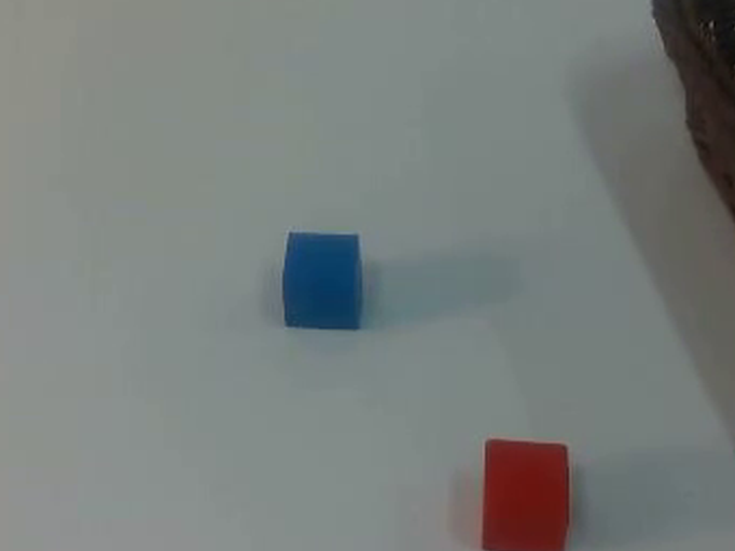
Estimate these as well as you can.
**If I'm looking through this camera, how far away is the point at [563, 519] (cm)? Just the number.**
44.5

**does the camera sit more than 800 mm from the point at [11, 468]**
no

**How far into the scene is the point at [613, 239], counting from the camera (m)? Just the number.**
0.573

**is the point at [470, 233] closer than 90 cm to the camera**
yes

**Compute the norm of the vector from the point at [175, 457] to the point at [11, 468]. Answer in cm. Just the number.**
5.9

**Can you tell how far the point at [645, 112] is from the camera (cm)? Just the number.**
63.6

